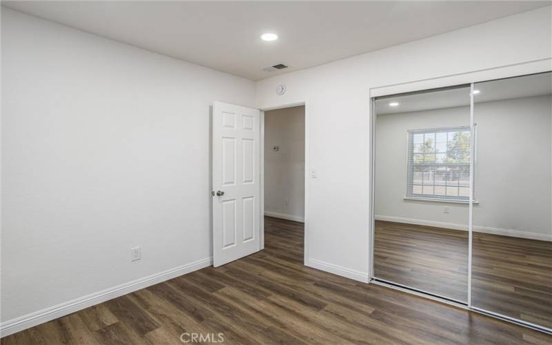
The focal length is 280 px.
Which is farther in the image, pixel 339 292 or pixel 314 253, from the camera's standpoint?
pixel 314 253

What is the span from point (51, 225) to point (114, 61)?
5.27 feet

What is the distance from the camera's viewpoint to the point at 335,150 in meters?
3.36

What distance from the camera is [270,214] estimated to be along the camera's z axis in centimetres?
676

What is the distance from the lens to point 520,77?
230 cm

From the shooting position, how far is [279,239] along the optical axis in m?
4.88

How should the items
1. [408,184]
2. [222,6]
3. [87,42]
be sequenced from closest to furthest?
1. [222,6]
2. [87,42]
3. [408,184]

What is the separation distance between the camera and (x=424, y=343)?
2072 millimetres

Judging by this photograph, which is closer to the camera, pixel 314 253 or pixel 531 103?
pixel 531 103

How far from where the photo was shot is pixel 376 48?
297 cm

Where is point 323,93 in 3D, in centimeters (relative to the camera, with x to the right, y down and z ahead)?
(58, -97, 347)

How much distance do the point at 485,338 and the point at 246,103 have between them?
3.59m

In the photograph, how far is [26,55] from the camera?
2.25 meters

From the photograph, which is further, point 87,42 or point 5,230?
point 87,42

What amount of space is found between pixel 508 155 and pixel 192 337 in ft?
9.82

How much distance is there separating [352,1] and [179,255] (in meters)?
3.07

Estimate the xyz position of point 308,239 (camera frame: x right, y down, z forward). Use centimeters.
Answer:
(41, 86, 365)

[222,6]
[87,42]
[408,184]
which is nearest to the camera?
[222,6]

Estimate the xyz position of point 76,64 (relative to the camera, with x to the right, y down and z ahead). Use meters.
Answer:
(-1.77, -0.96, 2.52)

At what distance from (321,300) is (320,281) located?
0.46 meters

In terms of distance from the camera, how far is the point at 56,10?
2191 mm

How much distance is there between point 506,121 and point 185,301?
3.30 meters

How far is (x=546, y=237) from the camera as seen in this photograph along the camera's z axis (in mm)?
2305
